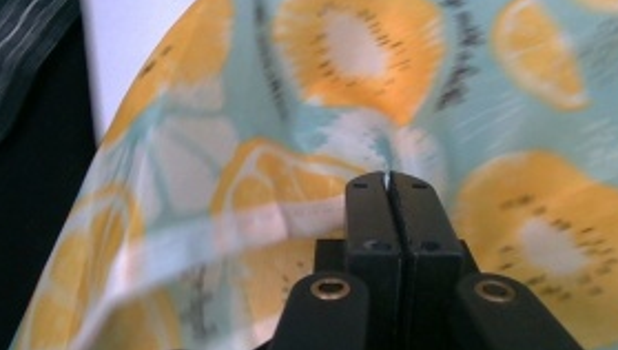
[request] How far does the camera sit from the spot at column 371, row 69? Report lengths in mm. Number only.
[reply] 113
[request] Need depth of the spot at column 251, row 76 from the camera. Report lengths in mm. Number only.
[reply] 108
[request] the spot at column 506, row 231 further than 41 mm from cam
[reply] yes
[request] Camera-to-spot at column 291, row 116 range? Report lengths in mm. Number only.
[reply] 110
